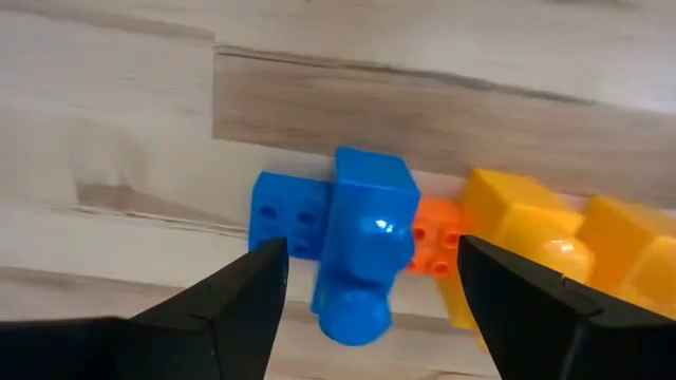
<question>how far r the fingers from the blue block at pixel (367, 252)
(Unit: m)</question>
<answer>0.011</answer>
